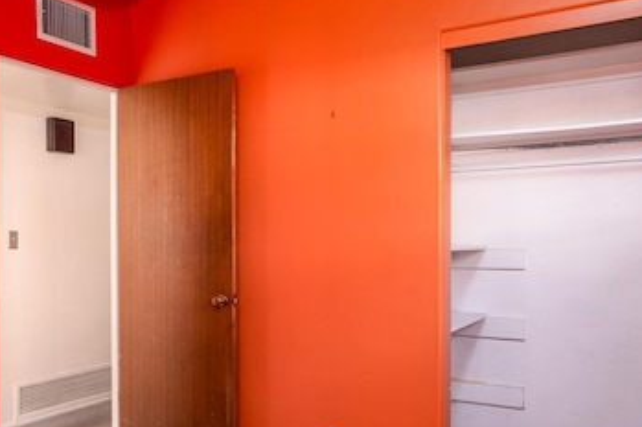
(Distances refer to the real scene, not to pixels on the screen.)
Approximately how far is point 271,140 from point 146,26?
1.16 metres

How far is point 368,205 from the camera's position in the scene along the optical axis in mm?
3003

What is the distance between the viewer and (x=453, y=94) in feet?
12.6

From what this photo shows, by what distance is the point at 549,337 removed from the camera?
139 inches

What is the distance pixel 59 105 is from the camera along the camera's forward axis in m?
4.53

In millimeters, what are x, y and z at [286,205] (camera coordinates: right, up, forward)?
(-184, 39, 3229)

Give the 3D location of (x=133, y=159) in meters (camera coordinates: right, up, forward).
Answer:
(-1.09, 0.31, 3.60)

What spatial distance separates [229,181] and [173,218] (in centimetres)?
43

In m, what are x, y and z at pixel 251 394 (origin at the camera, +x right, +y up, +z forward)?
(-0.38, -0.97, 3.28)

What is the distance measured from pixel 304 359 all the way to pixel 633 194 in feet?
6.22

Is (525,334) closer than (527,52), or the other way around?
(527,52)

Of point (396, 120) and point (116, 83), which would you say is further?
point (116, 83)

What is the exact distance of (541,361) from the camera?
3.54m

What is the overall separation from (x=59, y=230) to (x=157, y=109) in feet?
5.59

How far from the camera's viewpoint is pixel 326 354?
3.08 metres

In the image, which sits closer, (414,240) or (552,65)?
(414,240)

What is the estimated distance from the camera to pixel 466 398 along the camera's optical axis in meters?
3.73

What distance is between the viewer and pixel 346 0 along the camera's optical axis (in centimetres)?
312

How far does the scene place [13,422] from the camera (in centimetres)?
418

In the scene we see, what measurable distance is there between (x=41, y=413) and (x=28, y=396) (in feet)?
0.54

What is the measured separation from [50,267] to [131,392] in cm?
151
